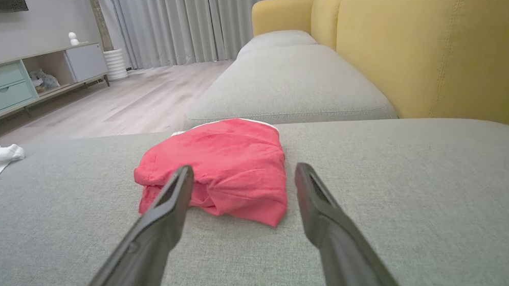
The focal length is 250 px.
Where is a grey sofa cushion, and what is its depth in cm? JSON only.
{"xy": [293, 84], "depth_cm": 72.0}
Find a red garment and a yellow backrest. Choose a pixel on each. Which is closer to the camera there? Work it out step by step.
Red garment: pixel (230, 148), depth ≈ 29.3 cm
Yellow backrest: pixel (452, 17), depth ≈ 46.1 cm
Comparison: 29.3 < 46.1
Answer: red garment
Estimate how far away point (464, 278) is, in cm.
18.5
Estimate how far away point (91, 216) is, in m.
0.287
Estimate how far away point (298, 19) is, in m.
2.527
